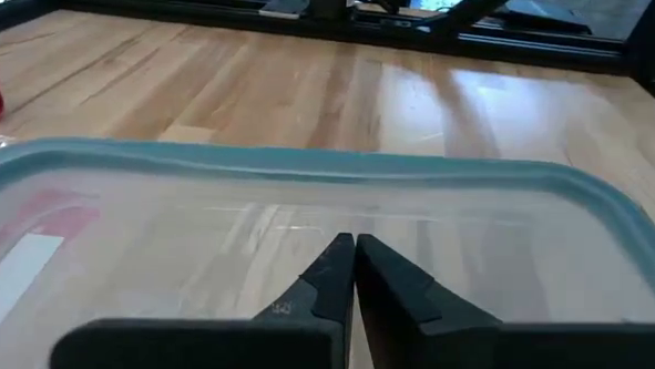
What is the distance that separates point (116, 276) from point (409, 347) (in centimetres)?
14.8

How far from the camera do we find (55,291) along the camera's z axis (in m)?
0.15

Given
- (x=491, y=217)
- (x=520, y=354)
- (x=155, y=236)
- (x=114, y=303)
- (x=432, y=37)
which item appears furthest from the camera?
(x=432, y=37)

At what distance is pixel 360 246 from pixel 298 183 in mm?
119

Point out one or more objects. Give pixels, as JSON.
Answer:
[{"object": "teal-rimmed lid", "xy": [297, 167]}]

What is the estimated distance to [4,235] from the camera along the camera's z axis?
0.17 m

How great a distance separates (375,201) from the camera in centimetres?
20.4

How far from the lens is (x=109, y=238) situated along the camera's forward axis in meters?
0.17

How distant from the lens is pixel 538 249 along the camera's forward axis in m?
0.19

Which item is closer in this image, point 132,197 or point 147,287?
point 147,287

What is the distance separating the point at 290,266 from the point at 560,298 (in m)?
0.13

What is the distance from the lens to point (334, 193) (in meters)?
0.21

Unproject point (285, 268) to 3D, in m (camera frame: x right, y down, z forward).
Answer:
(-0.020, 0.040, 0.171)

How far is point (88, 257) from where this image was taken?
0.16 meters

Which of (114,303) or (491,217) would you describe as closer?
(114,303)

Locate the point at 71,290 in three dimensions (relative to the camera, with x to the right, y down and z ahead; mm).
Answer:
(-112, 46, 152)

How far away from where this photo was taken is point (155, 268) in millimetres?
164
